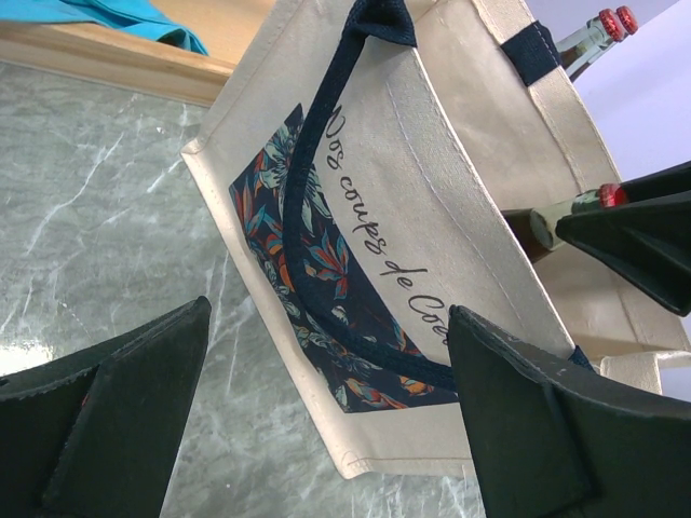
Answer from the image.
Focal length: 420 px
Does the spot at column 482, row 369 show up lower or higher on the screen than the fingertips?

lower

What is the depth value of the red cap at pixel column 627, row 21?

344 millimeters

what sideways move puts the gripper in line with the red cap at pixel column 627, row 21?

235 millimeters to the right

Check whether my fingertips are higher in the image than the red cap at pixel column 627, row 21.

no

